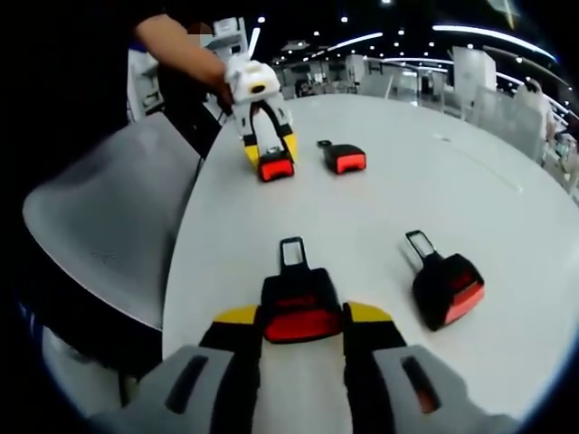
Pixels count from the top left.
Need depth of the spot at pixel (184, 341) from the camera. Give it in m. Roughly 0.115 m
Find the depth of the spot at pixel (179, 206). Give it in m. Roughly 0.297 m
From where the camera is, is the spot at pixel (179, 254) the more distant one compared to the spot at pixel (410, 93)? No
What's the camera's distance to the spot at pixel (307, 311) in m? Roughly 0.101 m
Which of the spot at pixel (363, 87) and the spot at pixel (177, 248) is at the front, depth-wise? The spot at pixel (177, 248)
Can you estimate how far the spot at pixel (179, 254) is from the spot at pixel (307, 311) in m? Roughly 0.170 m
